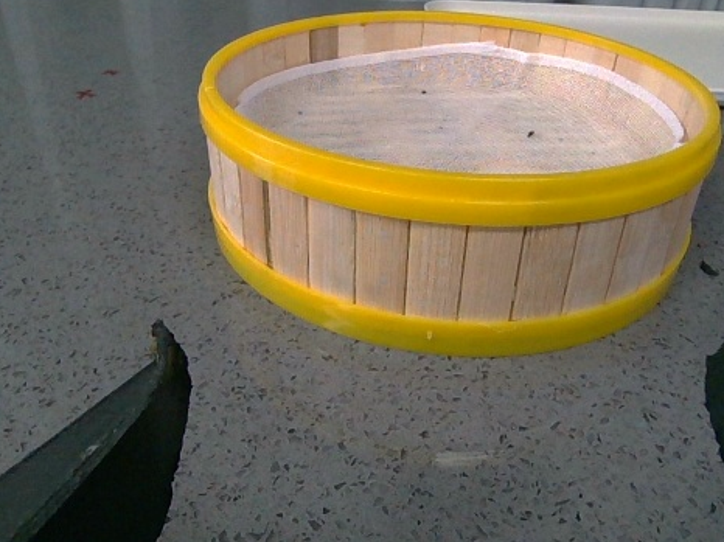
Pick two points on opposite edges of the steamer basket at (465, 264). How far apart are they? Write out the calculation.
Actual size ≈ 17.8 cm
Opposite edges: (210, 163), (693, 203)
Size in the image = √((693 - 210)² + (203 - 163)²) = 485 px
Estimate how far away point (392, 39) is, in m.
0.361
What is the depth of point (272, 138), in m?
0.200
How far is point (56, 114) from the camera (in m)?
0.376
